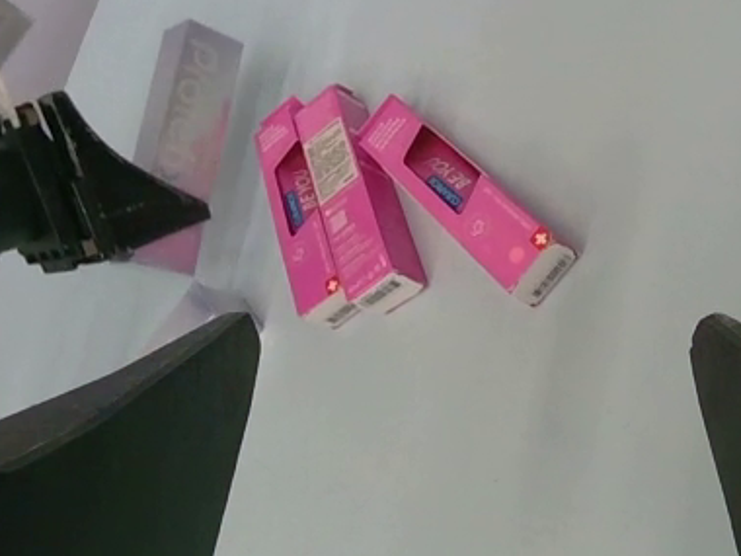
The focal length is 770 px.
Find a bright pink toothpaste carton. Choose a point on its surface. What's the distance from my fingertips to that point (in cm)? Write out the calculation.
Where the fingertips would meet: at (472, 325), depth ≈ 14.9 cm
Bright pink toothpaste carton: at (511, 244), depth ≈ 39.0 cm
Forward = object depth - fingertip depth = 39.0 - 14.9 = 24.1 cm
Right of the fingertips ≈ 1.8 cm
Down from the fingertips ≈ -1.4 cm
Straight-line distance = √(forward² + right² + down²) = √(24.1² + 1.8² + (-1.4)²) = 24.2 cm
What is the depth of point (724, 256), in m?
0.360
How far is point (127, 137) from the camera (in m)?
0.702
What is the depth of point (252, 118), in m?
0.602
